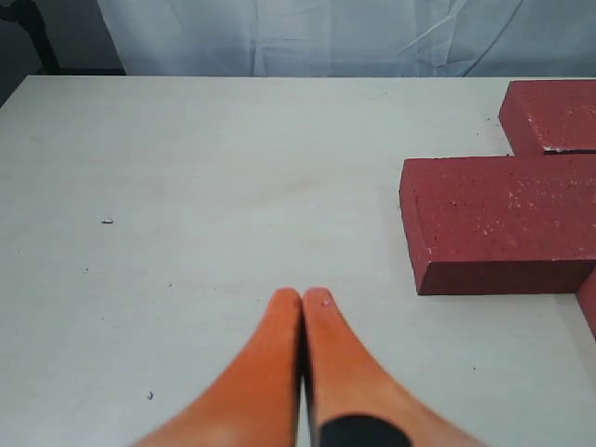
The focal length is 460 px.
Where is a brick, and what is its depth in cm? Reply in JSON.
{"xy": [495, 223], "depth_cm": 37.2}
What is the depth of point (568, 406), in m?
0.322
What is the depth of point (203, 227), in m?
0.447
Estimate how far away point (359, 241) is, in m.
0.427
